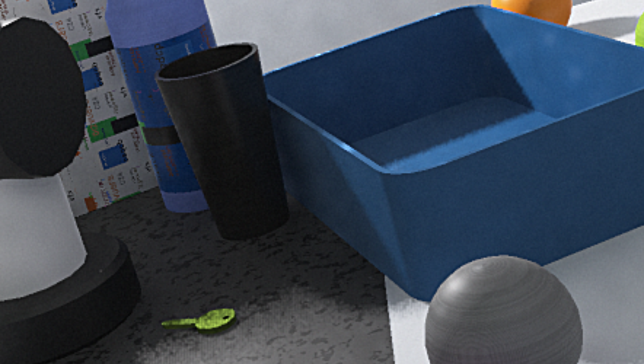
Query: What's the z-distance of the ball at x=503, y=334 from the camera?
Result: 20 in
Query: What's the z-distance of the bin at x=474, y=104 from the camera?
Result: 37 in
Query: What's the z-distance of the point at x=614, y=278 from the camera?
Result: 25 in
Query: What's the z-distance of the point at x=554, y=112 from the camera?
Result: 34 in
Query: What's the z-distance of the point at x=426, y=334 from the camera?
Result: 22 in
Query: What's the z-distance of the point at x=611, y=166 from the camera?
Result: 27 in
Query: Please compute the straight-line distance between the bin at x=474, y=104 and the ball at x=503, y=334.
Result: 18 in
